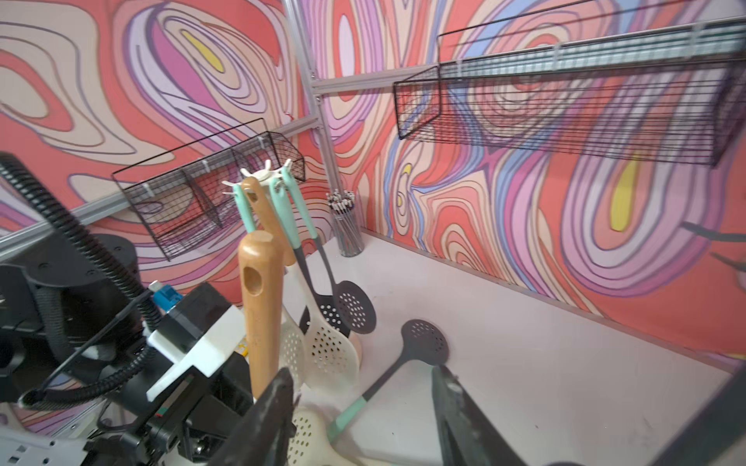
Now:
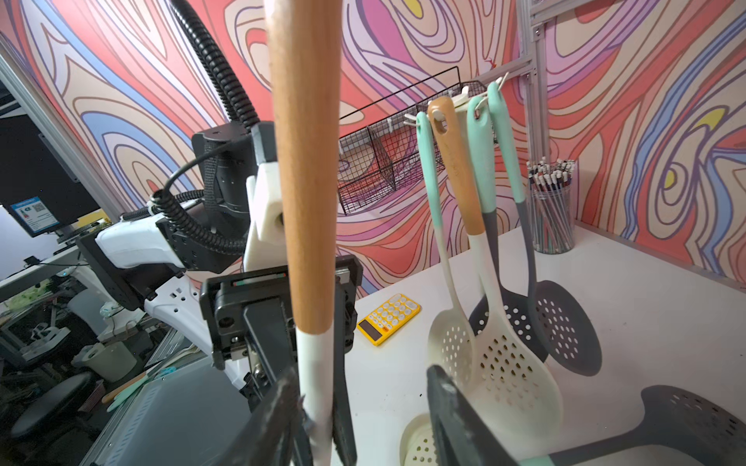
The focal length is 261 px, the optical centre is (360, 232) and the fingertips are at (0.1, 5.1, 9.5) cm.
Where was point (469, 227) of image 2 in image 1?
[285, 260]
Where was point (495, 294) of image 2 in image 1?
[311, 301]
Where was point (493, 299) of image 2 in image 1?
[310, 305]
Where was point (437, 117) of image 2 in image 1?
[249, 192]
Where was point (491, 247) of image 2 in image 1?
[302, 270]
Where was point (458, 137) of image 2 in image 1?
[267, 204]
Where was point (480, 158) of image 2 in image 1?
[285, 217]
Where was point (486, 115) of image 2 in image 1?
[282, 189]
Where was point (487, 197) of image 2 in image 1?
[294, 239]
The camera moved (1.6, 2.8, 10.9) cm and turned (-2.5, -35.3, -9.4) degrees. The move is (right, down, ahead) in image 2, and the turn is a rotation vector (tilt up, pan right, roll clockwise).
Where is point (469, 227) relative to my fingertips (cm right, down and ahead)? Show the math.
In image 1: (285, 260)
Lens distortion: small, but non-square pixels can throw off triangulation
Estimated depth ≈ 26.1 cm
Right of the camera = (x − centre x) × depth / focal length = (469 − 360) × 26.1 / 261 = 10.9 cm
Down from the camera = (y − centre y) × depth / focal length = (227 − 232) × 26.1 / 261 = -0.5 cm
Offset = (right, down, depth) − fingertips = (10.9, -0.5, 26.1) − (0.1, 5.1, 9.5) = (10.8, -5.6, 16.6) cm
If I closed now, would that point be between the fingertips? no
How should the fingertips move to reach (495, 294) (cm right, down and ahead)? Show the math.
In image 1: (311, 301)
Lens distortion: small
With the camera's turn undone = (311, 301) rotated by (2.5, 35.3, 9.4) degrees = (468, 298)
Parallax in x = 468 − 495 = -27 px
Pixels from centre = 468 − 360 = 108 px
Depth = (focal length × move right − pixels from centre × move ahead) / parallax = (261 × 1.6 − 108 × 10.9) / (-27) = (417.6 − 1177.2) / (-27) = -759.6 / (-27) = 28.1 cm
Right of the camera ≈ 14.5 cm
Down from the camera ≈ 6.3 cm
Offset = (right, down, depth) − fingertips = (14.5, 6.3, 28.1) − (0.1, 5.1, 9.5) = (14.4, 1.2, 18.6) cm
If I closed now, would that point be between the fingertips? no
